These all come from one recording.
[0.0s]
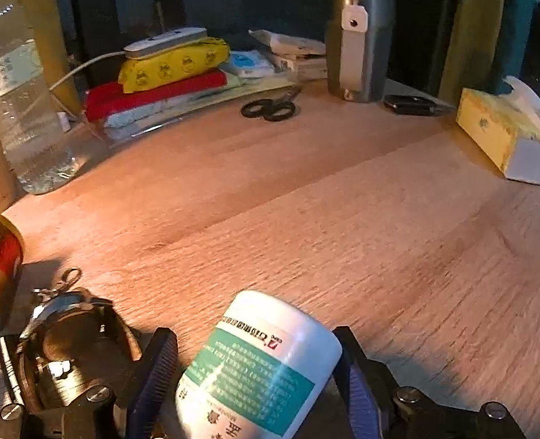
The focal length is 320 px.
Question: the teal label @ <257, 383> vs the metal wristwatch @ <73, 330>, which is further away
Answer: metal wristwatch

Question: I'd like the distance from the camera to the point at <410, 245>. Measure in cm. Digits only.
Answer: 18.1

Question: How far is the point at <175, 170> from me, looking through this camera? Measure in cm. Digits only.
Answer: 25.5

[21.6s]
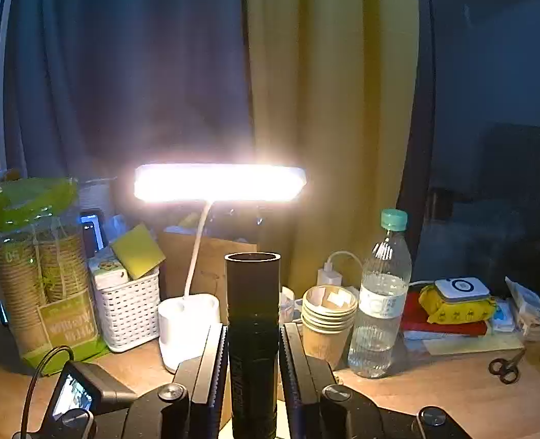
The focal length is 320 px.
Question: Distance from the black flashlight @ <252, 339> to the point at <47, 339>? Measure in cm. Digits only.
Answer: 38.6

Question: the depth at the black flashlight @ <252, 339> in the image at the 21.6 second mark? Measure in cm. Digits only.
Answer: 10.7

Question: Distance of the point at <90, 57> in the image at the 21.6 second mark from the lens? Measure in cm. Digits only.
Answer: 47.4

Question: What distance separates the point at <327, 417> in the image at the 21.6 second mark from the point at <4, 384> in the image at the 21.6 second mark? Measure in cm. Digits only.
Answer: 49.1

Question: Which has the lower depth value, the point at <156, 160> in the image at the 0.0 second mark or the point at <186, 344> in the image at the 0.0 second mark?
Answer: point at <186, 344> in the image at the 0.0 second mark

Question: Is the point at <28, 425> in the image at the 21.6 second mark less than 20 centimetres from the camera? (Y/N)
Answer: N

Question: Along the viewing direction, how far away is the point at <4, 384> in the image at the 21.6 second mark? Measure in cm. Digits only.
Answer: 28.8

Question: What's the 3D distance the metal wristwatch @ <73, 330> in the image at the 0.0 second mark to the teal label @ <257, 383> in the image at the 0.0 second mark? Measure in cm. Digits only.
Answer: 9.2

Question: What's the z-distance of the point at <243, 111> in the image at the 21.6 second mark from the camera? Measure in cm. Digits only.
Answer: 47.0

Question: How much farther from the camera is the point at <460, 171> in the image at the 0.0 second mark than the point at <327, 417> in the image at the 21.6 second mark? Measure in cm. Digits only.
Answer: 17.7

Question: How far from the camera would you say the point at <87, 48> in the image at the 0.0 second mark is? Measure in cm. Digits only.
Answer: 40.8

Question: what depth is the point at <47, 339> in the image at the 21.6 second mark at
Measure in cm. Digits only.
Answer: 32.7

